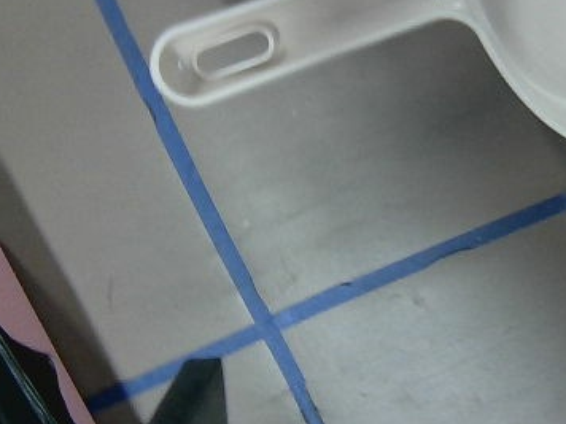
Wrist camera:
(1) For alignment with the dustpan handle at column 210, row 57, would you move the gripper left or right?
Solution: Left.
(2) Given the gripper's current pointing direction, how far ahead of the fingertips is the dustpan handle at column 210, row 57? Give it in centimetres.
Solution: 15.9 cm.
